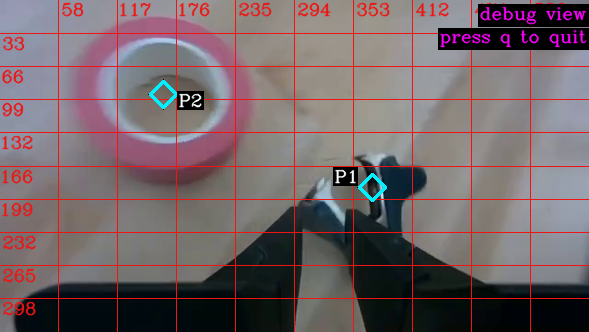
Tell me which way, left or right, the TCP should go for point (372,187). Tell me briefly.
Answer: Relative to the gripper, point (372,187) is on the right.
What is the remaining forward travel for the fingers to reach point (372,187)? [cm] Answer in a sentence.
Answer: Along the tool axis, point (372,187) sits beyond the tool tip by 2.9 cm.
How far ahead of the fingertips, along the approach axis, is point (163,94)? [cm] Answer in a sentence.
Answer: The approach-axis offset between the TCP and point (163,94) is 3.9 cm.
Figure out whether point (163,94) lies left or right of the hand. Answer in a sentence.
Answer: Aligning the TCP with point (163,94) requires a shift to the left.
